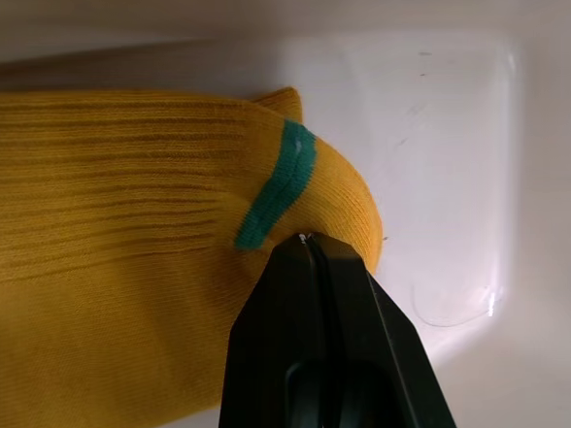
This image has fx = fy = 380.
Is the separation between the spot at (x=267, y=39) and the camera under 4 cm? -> no
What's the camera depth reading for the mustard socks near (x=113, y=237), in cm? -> 8.6 cm
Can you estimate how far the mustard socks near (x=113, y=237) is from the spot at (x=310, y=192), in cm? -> 4.8 cm
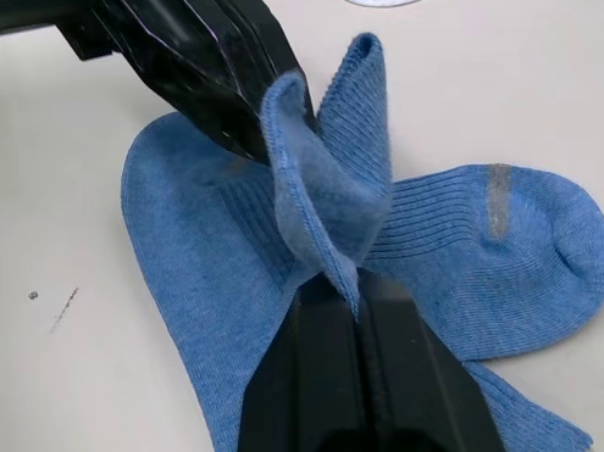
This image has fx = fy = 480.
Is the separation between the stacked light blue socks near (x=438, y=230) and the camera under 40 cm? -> yes
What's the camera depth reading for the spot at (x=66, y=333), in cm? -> 17.6 cm
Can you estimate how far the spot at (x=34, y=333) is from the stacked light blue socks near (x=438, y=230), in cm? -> 15.6 cm
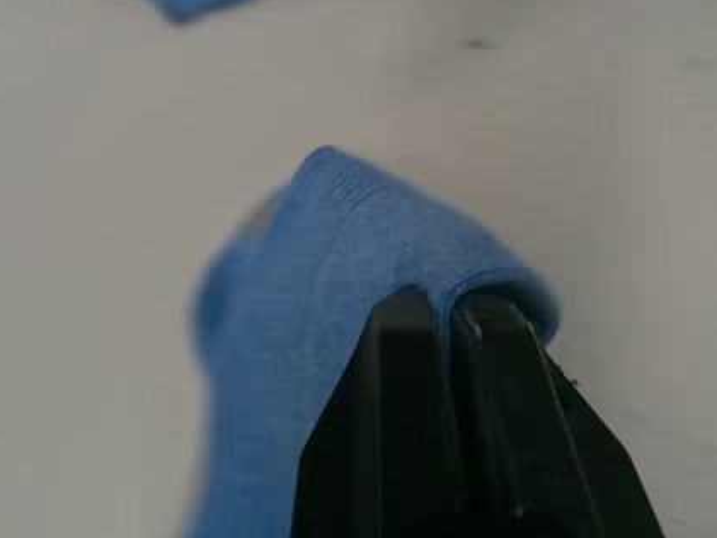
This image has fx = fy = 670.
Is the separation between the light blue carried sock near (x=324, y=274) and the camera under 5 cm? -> no
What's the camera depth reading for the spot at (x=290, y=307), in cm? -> 13.4 cm
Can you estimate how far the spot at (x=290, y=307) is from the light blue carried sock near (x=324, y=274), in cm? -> 1.0 cm
